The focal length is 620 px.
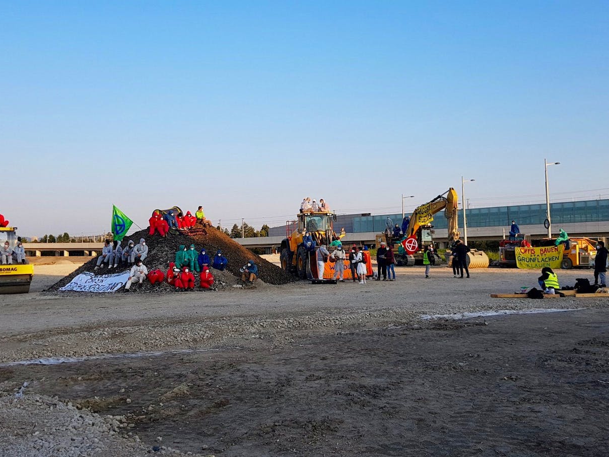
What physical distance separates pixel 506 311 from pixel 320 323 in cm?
466

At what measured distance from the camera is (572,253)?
34.0 meters

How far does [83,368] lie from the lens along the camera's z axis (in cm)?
882

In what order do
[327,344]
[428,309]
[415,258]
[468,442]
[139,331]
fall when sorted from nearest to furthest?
1. [468,442]
2. [327,344]
3. [139,331]
4. [428,309]
5. [415,258]

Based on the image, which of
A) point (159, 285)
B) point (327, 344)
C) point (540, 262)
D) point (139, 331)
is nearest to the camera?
point (327, 344)

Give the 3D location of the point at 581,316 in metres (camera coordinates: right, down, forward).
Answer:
(5.92, 1.88, 13.33)

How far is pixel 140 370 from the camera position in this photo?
8.51 m

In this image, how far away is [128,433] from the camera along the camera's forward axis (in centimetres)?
568

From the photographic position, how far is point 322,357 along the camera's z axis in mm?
9179

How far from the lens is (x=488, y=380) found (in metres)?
7.42

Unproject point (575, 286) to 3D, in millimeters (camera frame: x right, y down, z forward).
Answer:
(8150, 1758, 18761)

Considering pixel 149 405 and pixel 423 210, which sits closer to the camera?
pixel 149 405

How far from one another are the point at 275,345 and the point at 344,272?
18.7 meters

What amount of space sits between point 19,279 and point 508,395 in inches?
894

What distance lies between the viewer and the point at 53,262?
62811 mm

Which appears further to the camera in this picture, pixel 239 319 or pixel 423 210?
pixel 423 210

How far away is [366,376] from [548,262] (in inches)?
1208

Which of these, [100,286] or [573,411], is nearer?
[573,411]

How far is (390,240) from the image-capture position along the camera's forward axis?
4408cm

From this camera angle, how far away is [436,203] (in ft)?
127

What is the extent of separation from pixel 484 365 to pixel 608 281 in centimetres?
1910

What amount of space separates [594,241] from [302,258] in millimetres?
17846

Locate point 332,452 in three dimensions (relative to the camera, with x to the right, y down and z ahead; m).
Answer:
(0.23, 1.81, 5.05)
